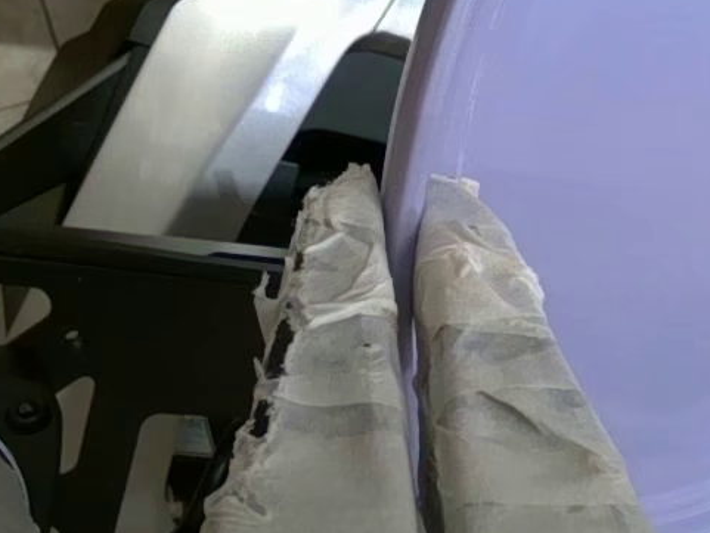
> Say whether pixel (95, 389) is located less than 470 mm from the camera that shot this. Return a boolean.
True
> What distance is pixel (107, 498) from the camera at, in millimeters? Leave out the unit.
267
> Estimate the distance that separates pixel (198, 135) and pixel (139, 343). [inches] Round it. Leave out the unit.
9
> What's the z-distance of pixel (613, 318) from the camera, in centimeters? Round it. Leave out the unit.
18
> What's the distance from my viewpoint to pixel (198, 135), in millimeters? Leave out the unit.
476
